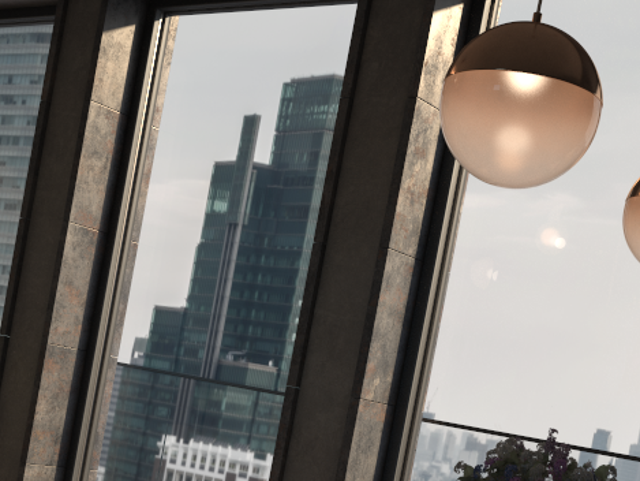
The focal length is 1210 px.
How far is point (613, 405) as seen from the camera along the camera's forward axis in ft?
14.5

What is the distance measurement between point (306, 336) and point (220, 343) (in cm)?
78

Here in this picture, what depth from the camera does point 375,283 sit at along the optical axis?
4.81 m

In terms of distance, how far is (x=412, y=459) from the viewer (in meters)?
4.87

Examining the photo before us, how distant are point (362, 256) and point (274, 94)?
3.84ft

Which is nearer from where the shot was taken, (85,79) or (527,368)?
(527,368)

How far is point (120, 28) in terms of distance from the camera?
6.21m

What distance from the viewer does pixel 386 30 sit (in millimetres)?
5094

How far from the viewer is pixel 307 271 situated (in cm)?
503

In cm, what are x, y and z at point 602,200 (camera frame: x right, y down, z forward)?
(106, -15, 464)

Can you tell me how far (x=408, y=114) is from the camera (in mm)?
4898

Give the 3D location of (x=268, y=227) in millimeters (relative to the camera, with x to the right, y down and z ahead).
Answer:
(-237, -55, 5608)

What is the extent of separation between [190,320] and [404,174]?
57.7 inches

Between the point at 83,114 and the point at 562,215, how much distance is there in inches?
100

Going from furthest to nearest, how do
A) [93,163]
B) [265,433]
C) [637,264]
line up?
1. [93,163]
2. [265,433]
3. [637,264]

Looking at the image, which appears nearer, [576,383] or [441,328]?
[576,383]

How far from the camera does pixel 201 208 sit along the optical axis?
5.89m

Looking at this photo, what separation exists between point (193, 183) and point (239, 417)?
1199 millimetres

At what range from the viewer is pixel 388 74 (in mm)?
5041

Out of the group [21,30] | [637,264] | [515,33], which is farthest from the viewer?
[21,30]

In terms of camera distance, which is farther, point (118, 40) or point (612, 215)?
point (118, 40)

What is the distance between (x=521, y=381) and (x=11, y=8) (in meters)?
3.90

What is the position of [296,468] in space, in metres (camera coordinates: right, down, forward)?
(-0.10, 0.92, 4.87)
